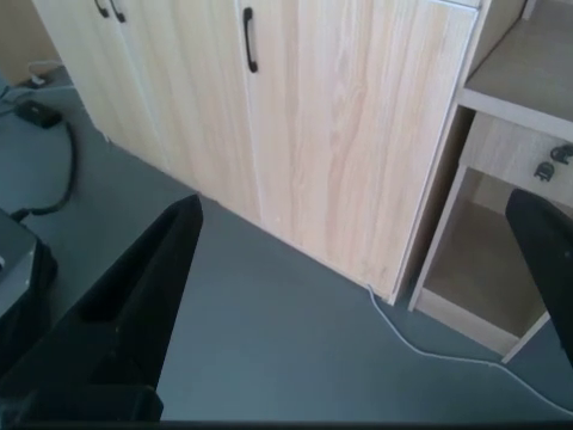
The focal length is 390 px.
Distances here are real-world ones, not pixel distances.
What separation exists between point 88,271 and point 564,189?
1.135 metres

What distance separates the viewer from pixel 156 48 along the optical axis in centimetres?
93.9

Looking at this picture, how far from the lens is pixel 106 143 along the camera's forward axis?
1.459 meters

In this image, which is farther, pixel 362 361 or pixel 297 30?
pixel 362 361

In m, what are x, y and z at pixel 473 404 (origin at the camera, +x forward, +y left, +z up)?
(0.881, -0.437, -0.442)

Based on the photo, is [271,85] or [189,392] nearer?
[271,85]

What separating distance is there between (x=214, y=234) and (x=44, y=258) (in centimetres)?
42.6

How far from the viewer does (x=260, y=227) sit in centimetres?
115.6

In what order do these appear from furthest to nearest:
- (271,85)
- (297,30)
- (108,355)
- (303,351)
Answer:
(303,351) > (271,85) > (297,30) > (108,355)

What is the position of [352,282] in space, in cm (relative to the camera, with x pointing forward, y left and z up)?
(108.7, -18.8, -18.9)

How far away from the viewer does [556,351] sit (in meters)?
0.934

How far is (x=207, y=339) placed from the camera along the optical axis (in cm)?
101.2

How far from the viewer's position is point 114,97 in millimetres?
1201

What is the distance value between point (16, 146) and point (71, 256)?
23.11 inches

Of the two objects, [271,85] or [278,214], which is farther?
[278,214]

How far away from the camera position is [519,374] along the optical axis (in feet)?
2.993

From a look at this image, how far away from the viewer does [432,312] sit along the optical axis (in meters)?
1.001

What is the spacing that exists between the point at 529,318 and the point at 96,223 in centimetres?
120.8

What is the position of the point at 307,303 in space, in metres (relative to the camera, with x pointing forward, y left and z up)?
(1.055, -0.059, -0.240)

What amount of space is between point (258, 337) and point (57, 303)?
0.535m

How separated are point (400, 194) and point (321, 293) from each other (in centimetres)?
42.2

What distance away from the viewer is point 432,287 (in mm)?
962

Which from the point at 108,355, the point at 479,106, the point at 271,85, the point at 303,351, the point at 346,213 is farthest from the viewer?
the point at 303,351
